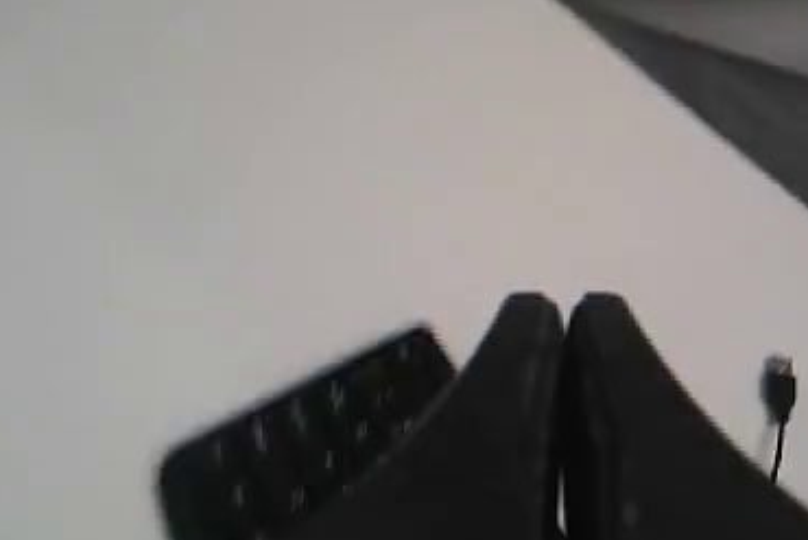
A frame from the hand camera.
Should the jaws be shifted right to match up with the blurred keyboard near <302, 444>? no
What is the depth gap between the gripper fingertips and the blurred keyboard near <302, 444>, along the approach direction only? approximately 319 mm
